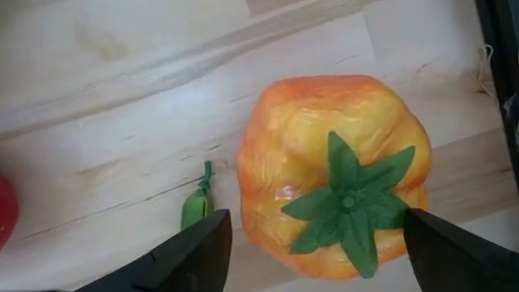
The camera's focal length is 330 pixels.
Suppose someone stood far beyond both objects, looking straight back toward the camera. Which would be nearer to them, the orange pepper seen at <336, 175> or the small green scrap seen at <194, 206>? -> The small green scrap.
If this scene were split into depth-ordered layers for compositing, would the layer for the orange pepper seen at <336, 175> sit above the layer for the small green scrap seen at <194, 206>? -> Yes.
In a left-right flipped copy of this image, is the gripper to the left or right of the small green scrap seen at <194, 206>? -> Left.
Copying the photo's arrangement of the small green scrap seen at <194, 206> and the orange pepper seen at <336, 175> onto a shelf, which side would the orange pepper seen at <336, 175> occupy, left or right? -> Right.
